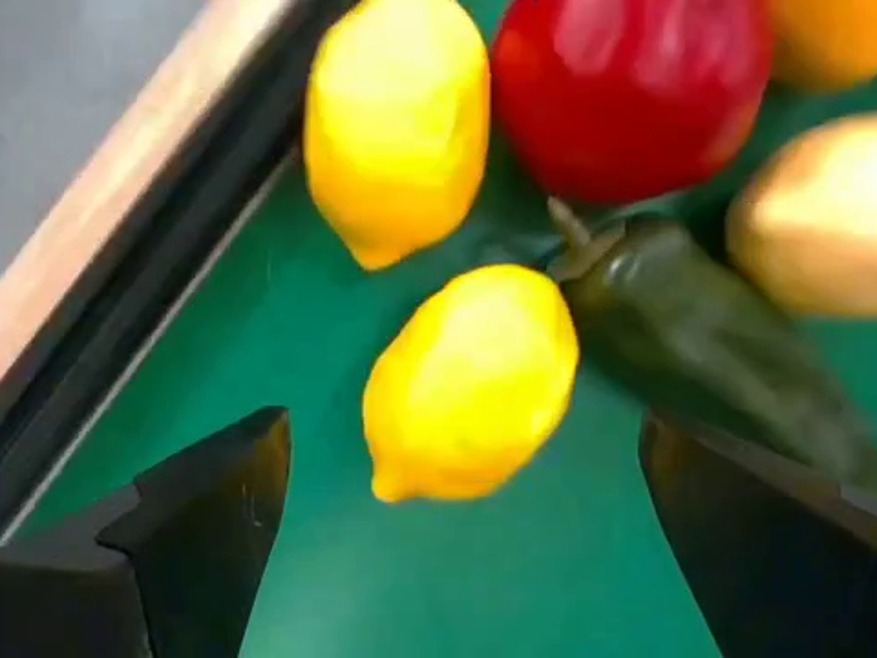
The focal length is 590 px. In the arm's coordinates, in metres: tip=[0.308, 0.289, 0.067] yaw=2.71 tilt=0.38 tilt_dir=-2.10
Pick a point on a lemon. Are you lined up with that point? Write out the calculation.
Lemon: at (468, 381)
Where the gripper would land: (458, 419)
Offset right in the picture: about 0.003 m
Offset up in the picture: about 0.009 m
Picture right, in the arm's axes = (cos(yaw), sin(yaw)) = (cos(2.71), sin(2.71)) = (-0.908, 0.418)
Picture up, in the arm's axes = (-sin(yaw), cos(yaw)) = (-0.418, -0.908)
Move = offset right * picture right + offset up * picture up = 0.003 * (-0.908, 0.418) + 0.009 * (-0.418, -0.908) = (-0.006, -0.007) m
Goal = tip + move = (0.308, 0.289) + (-0.006, -0.007) = (0.302, 0.282) m
Distance to move = sqrt((-0.006)^2 + (-0.007)^2) = 0.009 m
Lined up (within 0.02 m)? 0.009 < 0.02, so yes
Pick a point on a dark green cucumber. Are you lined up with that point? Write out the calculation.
Dark green cucumber: at (707, 339)
Where the gripper would land: (458, 419)
Offset right in the picture: about 0.068 m
Offset up in the picture: about 0.019 m
Picture right, in the arm's axes = (cos(yaw), sin(yaw)) = (cos(2.71), sin(2.71)) = (-0.908, 0.418)
Picture up, in the arm's axes = (-sin(yaw), cos(yaw)) = (-0.418, -0.908)
Move = offset right * picture right + offset up * picture up = 0.068 * (-0.908, 0.418) + 0.019 * (-0.418, -0.908) = (-0.070, 0.011) m
Goal = tip + move = (0.308, 0.289) + (-0.070, 0.011) = (0.238, 0.300) m
Distance to move = sqrt((-0.070)^2 + 0.011^2) = 0.071 m
Lined up (within 0.02 m)? 0.071 >= 0.02, so no
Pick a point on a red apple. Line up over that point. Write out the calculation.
Red apple: at (633, 83)
Where the gripper would land: (458, 419)
Offset right in the picture: about 0.039 m
Offset up in the picture: about 0.075 m
Picture right, in the arm's axes = (cos(yaw), sin(yaw)) = (cos(2.71), sin(2.71)) = (-0.908, 0.418)
Picture up, in the arm's axes = (-sin(yaw), cos(yaw)) = (-0.418, -0.908)
Move = offset right * picture right + offset up * picture up = 0.039 * (-0.908, 0.418) + 0.075 * (-0.418, -0.908) = (-0.067, -0.052) m
Goal = tip + move = (0.308, 0.289) + (-0.067, -0.052) = (0.241, 0.237) m
Distance to move = sqrt((-0.067)^2 + (-0.052)^2) = 0.085 m
Lined up to begin with (within 0.02 m)? 0.085 >= 0.02, so no
